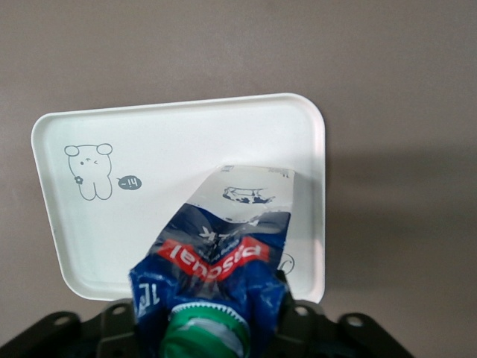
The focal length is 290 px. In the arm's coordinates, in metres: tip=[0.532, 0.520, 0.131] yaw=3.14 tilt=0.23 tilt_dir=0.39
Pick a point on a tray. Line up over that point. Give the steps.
Tray: at (118, 168)
Going straight down, the gripper lands at: (256, 212)
Gap right in the image ≈ -0.151 m
Gap up in the image ≈ 0.043 m
Image right, in the arm's axes = (cos(yaw), sin(yaw)) = (cos(3.14), sin(3.14)) = (-1.000, 0.002)
Image up, in the arm's axes = (-sin(yaw), cos(yaw)) = (-0.002, -1.000)
Move = gap right × image right + gap up × image up = -0.151 × (-1.000, 0.002) + 0.043 × (-0.002, -1.000) = (0.151, -0.043) m
Target = tip + move = (0.532, 0.520) + (0.151, -0.043) = (0.683, 0.477) m
Distance to move = √(0.151² + (-0.043)²) = 0.157 m
Lined up before moving (within 0.02 m)? 0.157 ≥ 0.02, so no
